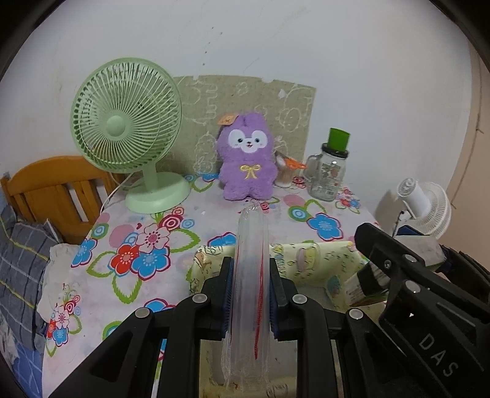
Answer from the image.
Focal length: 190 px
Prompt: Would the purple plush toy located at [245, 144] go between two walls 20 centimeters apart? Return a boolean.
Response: true

